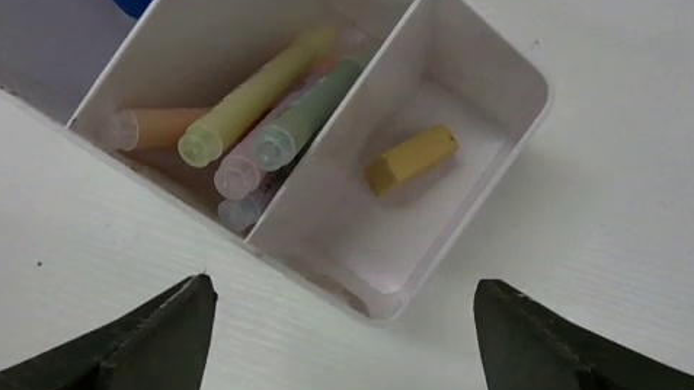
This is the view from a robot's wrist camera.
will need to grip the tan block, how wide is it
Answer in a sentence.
To grasp the tan block, the gripper must open about 1.4 centimeters.
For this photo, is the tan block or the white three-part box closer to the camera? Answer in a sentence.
Depth-wise, of the tan block and the white three-part box, the nearer is the white three-part box.
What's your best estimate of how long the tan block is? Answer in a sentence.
Measured along its longest side, the tan block is about 3.9 centimeters.
